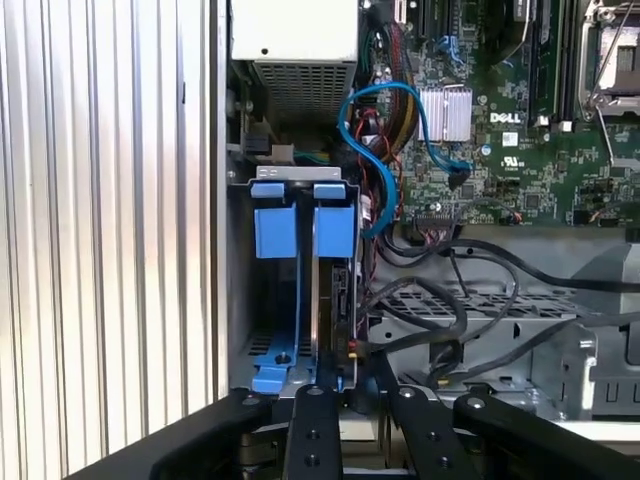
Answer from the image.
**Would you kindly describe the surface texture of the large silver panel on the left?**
It has raised ridges running from top to bottom.

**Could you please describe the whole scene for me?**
An opened desktop computer is seen from above, with a green circuit board at the upper right and blue plastic drive holders near the middle. Black cables and a bright blue cable run through the case, and a silver panel fills the left side. Black gripper fingers reach in from the bottom edge.

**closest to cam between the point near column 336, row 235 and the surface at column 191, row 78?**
the point near column 336, row 235

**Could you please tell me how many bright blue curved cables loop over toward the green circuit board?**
One

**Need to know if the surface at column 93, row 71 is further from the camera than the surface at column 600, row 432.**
yes

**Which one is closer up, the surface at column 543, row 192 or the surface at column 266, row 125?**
the surface at column 266, row 125

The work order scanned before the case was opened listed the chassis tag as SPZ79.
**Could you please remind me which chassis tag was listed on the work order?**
SPZ79

